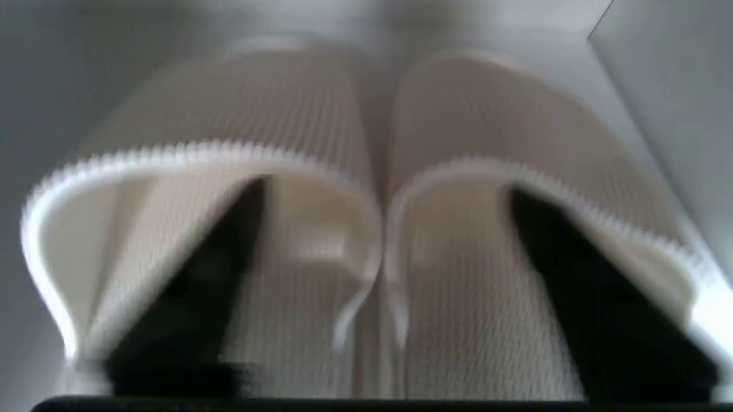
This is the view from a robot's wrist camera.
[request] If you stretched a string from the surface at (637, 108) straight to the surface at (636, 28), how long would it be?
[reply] 0.046 m
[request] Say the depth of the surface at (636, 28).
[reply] 0.210 m
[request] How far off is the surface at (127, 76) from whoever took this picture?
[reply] 0.198 m
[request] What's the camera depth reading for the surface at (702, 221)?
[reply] 0.170 m
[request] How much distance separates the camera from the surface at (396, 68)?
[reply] 0.229 m
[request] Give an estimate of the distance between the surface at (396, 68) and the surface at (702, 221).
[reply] 0.171 m
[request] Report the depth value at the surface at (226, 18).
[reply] 0.232 m
